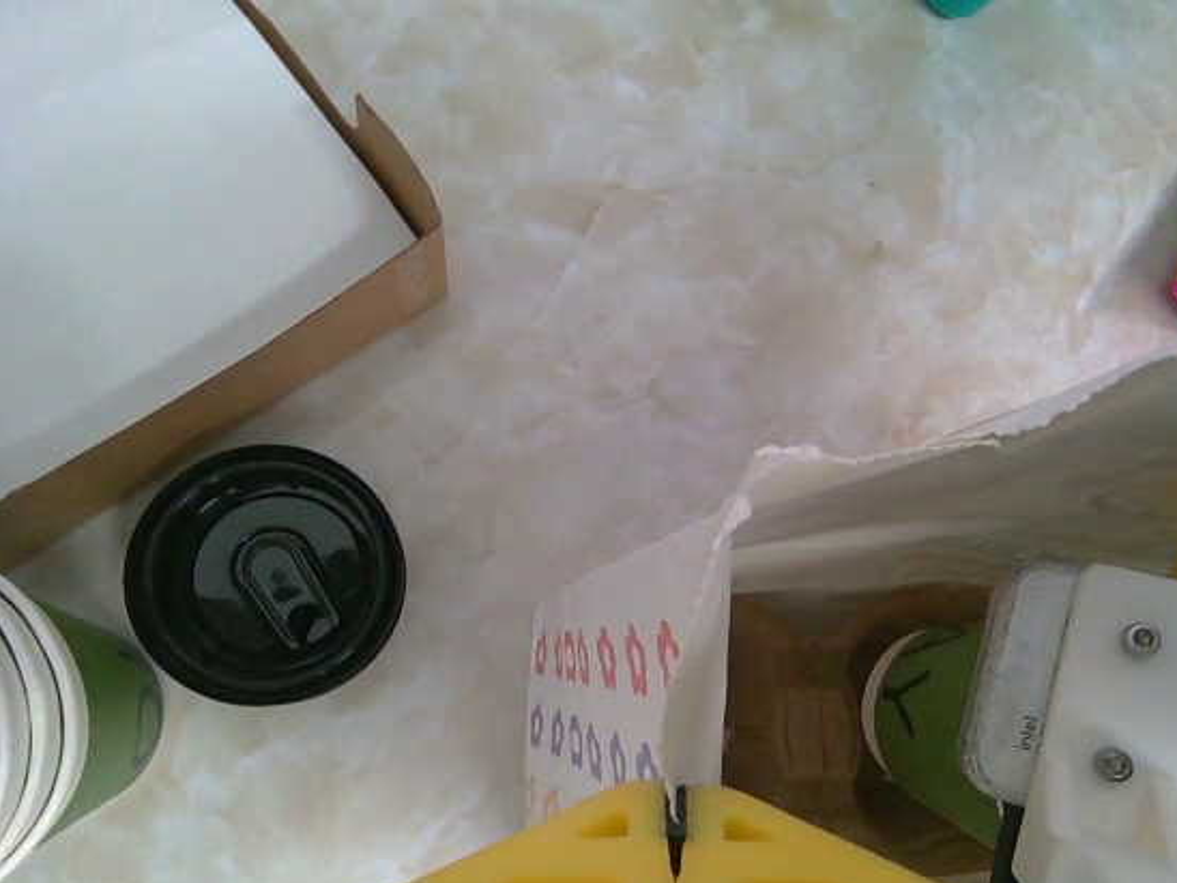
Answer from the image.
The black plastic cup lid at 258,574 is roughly 9 cm across.
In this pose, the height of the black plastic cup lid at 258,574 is 4 cm.
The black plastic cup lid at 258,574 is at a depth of 30 cm.
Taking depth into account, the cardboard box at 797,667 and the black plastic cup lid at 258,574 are 20 cm apart.
